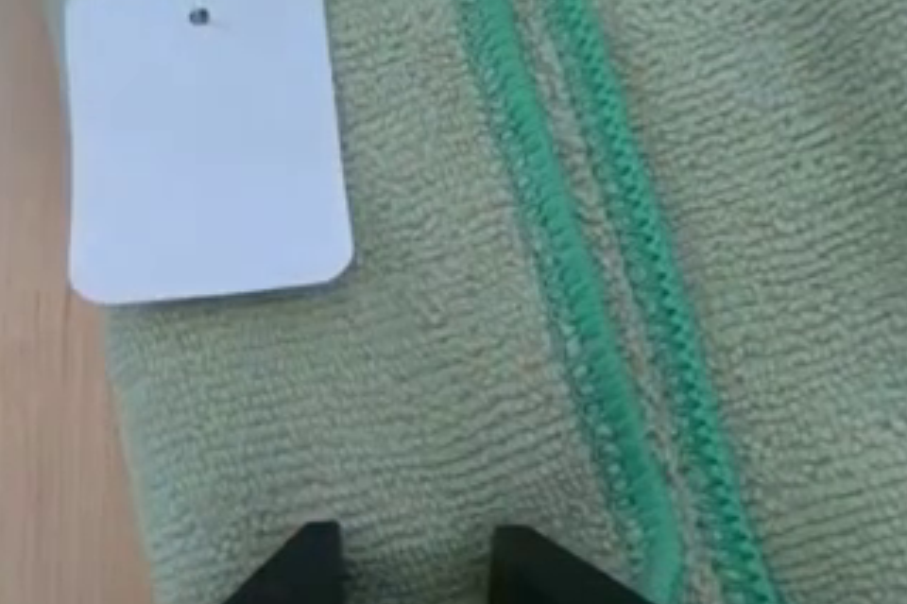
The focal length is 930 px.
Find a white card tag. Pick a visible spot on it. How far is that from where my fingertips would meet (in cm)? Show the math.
Where the fingertips would meet: at (424, 597), depth ≈ 10.9 cm
White card tag: at (208, 134), depth ≈ 13.1 cm
Ahead = object depth - fingertip depth = 13.1 - 10.9 = 2.2 cm
Right of the fingertips ≈ -2.8 cm
Down from the fingertips ≈ -6.2 cm
Distance = sqrt(ahead^2 + right^2 + down^2) = sqrt(2.2^2 + (-2.8)^2 + (-6.2)^2) = 7.1 cm
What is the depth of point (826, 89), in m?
0.117
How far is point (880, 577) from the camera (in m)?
0.103
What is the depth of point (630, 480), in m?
0.112
